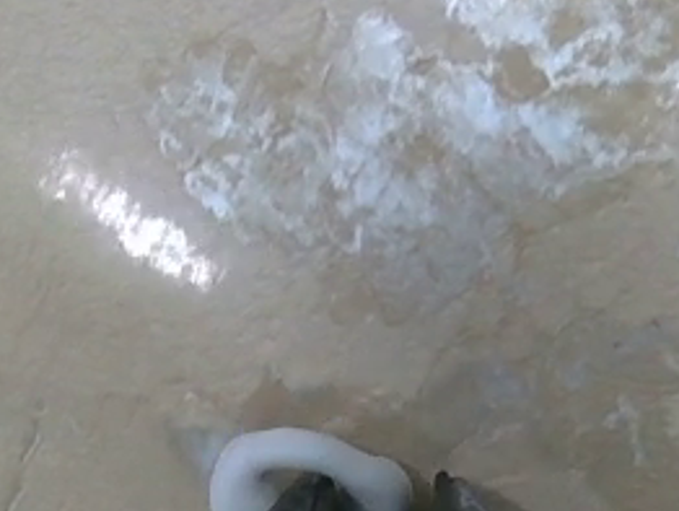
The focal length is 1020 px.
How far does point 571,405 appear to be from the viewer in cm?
14.3

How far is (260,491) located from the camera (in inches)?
6.21

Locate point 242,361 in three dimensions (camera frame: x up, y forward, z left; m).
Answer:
(-0.017, 0.159, 0.015)

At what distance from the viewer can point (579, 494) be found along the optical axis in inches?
5.62

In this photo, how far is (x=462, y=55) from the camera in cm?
14.8

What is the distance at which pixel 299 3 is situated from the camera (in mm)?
155

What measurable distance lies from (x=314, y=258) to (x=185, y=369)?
1.10 inches

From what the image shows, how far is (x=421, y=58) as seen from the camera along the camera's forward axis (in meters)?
0.150

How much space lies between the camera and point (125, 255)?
0.164 m

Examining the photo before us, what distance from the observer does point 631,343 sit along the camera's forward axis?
0.141 m

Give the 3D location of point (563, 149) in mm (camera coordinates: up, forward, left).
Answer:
(15, 144, -31)

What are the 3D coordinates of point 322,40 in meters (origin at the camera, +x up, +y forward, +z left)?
(0.031, 0.154, 0.002)

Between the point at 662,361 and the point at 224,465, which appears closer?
the point at 662,361

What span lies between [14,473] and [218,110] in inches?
2.76

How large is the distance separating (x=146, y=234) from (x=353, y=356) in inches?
1.52

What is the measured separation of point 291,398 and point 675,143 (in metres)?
0.067

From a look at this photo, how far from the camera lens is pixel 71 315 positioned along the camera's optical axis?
0.550 feet
